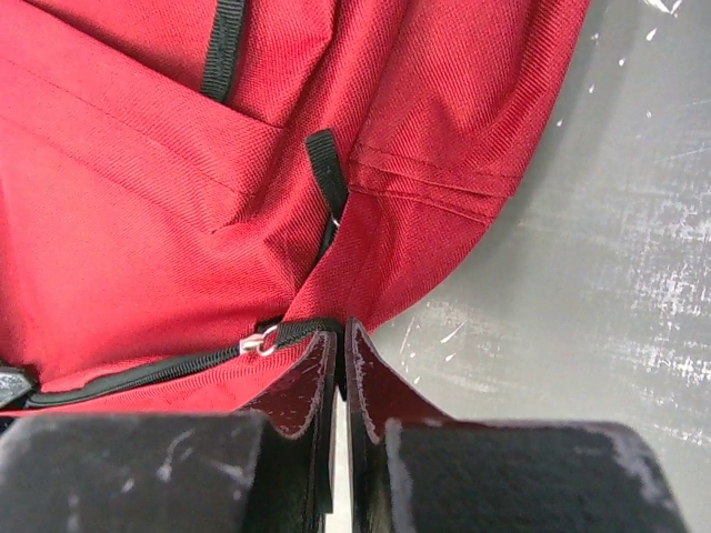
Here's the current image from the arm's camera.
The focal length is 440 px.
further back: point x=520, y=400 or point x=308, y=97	point x=520, y=400
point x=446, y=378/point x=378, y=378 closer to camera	point x=378, y=378
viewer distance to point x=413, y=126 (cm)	16.3
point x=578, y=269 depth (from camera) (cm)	18.1
